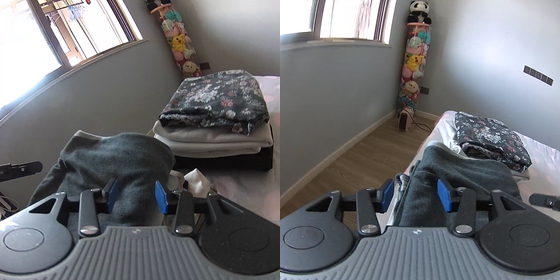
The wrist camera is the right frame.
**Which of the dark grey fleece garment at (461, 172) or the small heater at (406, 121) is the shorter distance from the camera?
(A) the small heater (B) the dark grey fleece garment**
B

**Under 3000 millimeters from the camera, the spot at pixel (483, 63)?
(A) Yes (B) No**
A

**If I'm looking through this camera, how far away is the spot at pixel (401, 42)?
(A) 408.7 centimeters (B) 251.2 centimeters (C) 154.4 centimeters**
C

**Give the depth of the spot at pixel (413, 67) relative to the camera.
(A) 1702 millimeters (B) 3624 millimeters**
A

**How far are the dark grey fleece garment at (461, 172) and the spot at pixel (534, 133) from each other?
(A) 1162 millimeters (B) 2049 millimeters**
B

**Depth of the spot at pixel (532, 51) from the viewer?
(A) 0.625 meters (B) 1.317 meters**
B

